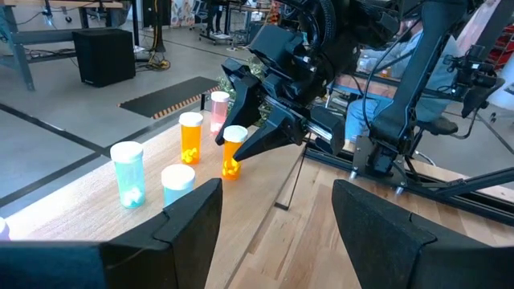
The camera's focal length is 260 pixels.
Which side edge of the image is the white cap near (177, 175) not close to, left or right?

right

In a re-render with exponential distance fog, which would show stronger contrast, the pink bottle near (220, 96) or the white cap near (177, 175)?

the white cap

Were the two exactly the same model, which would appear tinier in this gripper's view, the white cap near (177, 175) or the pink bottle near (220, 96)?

the pink bottle

